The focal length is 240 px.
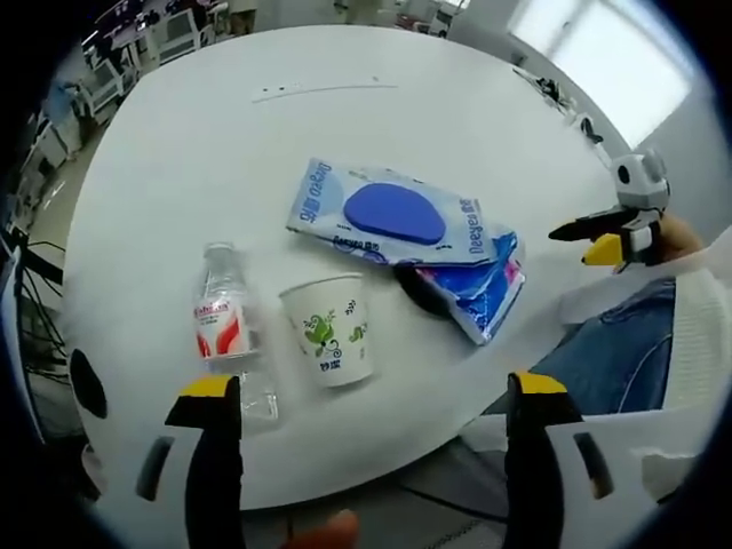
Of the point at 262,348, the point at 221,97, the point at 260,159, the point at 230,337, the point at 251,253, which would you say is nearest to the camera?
the point at 230,337

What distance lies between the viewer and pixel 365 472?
180 millimetres

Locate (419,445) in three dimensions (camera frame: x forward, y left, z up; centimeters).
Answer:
(20.0, -4.7, -18.1)

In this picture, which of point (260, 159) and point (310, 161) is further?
point (260, 159)

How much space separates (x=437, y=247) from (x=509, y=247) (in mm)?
90

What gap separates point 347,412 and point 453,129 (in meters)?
0.467

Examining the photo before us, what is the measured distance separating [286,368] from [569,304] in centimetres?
42.5

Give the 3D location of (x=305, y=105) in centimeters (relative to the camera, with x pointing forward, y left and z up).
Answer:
(32.3, 11.3, 27.7)

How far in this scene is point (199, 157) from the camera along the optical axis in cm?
25.5

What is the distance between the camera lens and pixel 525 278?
296mm

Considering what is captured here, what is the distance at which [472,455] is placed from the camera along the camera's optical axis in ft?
0.663

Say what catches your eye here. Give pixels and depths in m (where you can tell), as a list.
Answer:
- white table (458, 126): 0.383 m
- window (606, 57)

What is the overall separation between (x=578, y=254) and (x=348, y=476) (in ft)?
1.732

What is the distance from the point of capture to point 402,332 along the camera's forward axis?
238 mm

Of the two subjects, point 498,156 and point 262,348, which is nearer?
point 262,348

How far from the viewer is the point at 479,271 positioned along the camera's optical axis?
0.773 ft

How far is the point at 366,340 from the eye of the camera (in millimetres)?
181

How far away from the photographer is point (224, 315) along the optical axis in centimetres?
15.7
